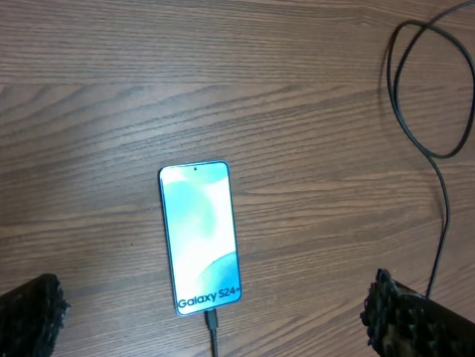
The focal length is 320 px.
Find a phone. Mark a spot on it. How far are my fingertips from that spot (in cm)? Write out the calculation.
Where the fingertips would meet: pixel (217, 293), depth ≈ 9.5 cm
Phone: pixel (194, 183), depth ≈ 33.7 cm
Forward = object depth - fingertip depth = 33.7 - 9.5 = 24.2 cm
Right of the fingertips ≈ -2.6 cm
Down from the fingertips ≈ -2.9 cm
Straight-line distance = sqrt(forward^2 + right^2 + down^2) = sqrt(24.2^2 + (-2.6)^2 + (-2.9)^2) = 24.5 cm
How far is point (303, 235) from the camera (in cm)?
39.9
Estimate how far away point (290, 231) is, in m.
0.39
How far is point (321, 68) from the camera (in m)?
0.40
